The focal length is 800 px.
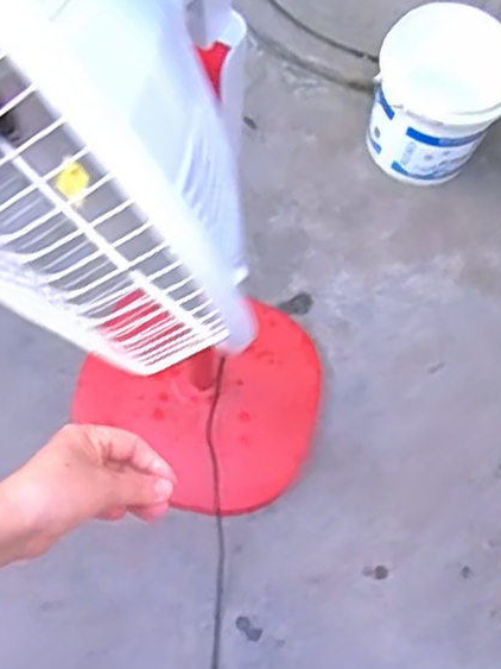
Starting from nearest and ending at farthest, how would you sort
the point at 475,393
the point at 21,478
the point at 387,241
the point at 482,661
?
the point at 21,478 < the point at 482,661 < the point at 475,393 < the point at 387,241

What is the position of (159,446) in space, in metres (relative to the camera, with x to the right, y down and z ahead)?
(-0.154, 0.190, 1.359)

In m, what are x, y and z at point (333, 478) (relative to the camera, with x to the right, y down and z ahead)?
(0.143, 0.249, 1.374)

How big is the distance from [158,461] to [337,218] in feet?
3.929

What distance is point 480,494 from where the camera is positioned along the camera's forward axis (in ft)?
4.553

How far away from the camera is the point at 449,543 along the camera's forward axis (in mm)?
1346

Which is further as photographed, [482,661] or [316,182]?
[316,182]

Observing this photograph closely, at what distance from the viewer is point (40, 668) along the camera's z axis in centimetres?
121.6

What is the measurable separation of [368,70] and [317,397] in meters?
0.764

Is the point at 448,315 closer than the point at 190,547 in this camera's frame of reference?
No

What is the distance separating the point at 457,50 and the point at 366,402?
26.78 inches

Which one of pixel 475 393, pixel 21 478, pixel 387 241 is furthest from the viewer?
pixel 387 241

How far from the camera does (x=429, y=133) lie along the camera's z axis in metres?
1.531

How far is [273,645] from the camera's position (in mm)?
1247

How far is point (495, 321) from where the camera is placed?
1.557 metres

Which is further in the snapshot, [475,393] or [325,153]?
[325,153]

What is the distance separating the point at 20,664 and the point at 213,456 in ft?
1.439

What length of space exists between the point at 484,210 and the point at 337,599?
2.834 feet

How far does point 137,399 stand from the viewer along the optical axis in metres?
1.408

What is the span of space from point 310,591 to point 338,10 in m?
1.248

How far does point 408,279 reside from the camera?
158.6cm

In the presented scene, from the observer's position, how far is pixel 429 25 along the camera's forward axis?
5.128 ft

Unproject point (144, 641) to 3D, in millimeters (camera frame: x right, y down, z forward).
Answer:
(-167, 483, 1241)
